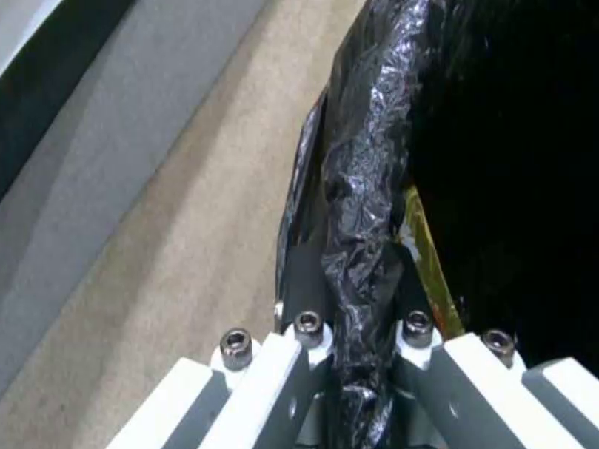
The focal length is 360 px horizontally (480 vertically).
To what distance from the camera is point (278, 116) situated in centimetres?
59.5

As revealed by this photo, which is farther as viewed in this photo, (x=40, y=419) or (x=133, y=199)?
(x=133, y=199)

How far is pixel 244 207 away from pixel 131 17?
0.226m

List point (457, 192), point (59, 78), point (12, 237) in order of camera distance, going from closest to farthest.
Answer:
1. point (457, 192)
2. point (59, 78)
3. point (12, 237)

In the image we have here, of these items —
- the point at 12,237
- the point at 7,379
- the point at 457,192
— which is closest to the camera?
the point at 457,192

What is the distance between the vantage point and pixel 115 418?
439 millimetres

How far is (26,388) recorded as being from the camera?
0.463 metres

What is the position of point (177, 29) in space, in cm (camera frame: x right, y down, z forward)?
(-16.9, -20.3, 51.3)

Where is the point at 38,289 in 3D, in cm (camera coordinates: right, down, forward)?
(-32.3, 6.1, 45.6)

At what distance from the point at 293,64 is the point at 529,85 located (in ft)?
1.648

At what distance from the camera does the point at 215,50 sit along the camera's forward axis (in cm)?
60.6

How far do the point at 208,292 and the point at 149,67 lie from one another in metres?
0.238

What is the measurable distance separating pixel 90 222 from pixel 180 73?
203mm

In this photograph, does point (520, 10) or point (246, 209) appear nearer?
point (520, 10)

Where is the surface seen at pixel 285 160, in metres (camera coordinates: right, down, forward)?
(-0.021, -0.073, 0.557)

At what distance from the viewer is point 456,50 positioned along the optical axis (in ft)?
0.468

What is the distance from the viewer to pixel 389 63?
12.2cm

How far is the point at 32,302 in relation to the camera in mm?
456

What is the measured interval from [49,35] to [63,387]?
0.319 metres

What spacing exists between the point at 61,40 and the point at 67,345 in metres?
0.294

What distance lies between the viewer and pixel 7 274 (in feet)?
1.364

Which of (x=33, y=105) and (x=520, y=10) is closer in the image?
(x=520, y=10)

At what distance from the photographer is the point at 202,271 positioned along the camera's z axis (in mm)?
501
